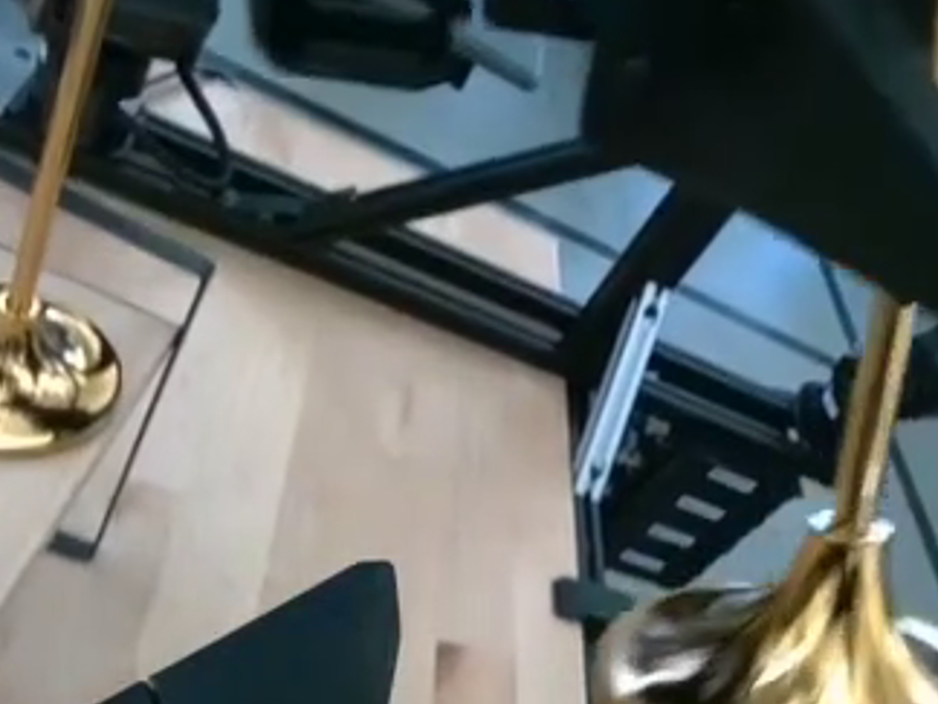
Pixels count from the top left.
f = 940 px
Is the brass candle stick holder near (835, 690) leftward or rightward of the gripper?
Right.
